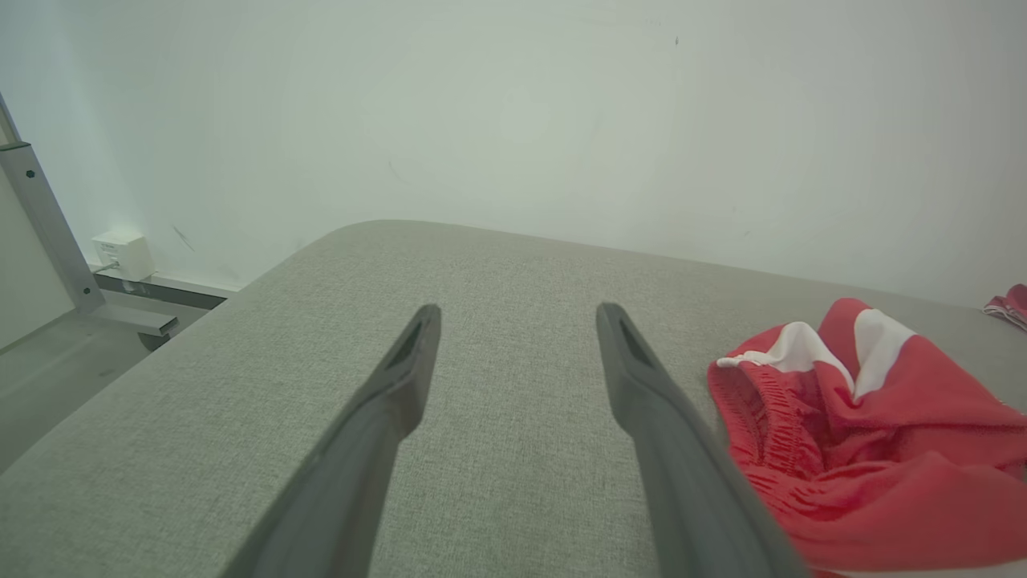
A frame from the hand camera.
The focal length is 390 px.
To get the small white box seen at <123, 250> to the garment seen at <878, 444>, which way does it have to go in the frame: down or up?
A. up B. down
B.

Does the small white box seen at <123, 250> have a width above 21cm?
A. No B. Yes
A.

Direction check: does moving the garment seen at <878, 444> to the small white box seen at <123, 250> mean going left or right in the image?
A. left B. right
A.

To reach where the garment seen at <878, 444> sits, must the small white box seen at <123, 250> move closer to the camera or farther from the camera?
A. farther B. closer
B.

